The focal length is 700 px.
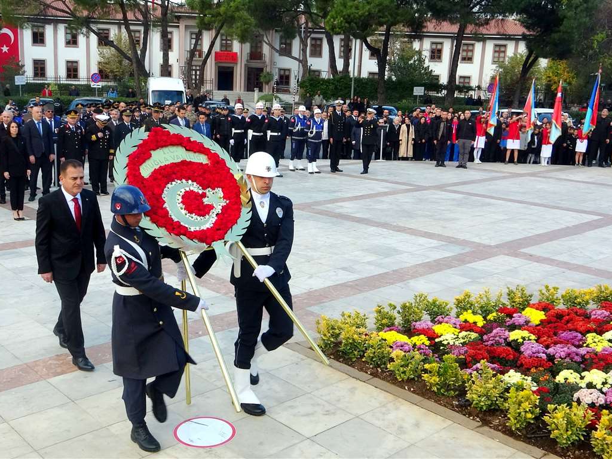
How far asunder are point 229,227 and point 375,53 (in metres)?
38.0

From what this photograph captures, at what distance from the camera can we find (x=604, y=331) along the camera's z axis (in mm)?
6775

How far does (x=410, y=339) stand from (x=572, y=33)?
33315 millimetres

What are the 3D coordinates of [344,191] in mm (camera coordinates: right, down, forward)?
(889, -879, 16210)

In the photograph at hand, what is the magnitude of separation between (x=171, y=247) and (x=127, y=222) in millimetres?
536

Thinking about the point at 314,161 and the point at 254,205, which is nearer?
the point at 254,205

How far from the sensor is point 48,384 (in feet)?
18.9

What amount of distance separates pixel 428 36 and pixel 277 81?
14351 millimetres

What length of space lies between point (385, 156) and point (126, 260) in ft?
63.4

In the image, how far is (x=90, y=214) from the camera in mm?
6119

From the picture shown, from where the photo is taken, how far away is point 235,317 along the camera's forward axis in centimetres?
758

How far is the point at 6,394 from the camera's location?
18.1 ft

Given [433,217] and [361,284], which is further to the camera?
[433,217]

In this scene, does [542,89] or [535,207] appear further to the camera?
[542,89]

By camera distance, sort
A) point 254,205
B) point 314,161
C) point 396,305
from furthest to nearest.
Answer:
point 314,161, point 396,305, point 254,205

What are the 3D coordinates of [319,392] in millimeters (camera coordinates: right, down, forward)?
(110, 1357, 5799)

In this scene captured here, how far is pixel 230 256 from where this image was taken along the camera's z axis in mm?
5402

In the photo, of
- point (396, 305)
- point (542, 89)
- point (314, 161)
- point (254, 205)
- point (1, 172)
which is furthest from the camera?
point (542, 89)

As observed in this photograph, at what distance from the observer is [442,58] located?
65378 millimetres

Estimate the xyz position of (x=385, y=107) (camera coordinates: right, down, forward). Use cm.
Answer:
(441, -677, 3888)

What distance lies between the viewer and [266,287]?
5445 mm

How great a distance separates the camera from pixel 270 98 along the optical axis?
51058mm

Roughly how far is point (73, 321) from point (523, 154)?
67.0ft
